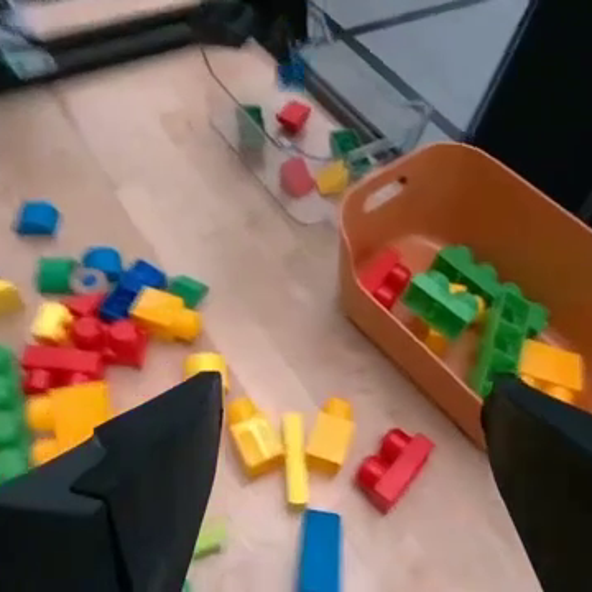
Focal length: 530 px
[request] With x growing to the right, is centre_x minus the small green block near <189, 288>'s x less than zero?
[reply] no
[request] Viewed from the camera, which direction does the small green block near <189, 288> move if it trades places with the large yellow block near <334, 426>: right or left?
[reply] right
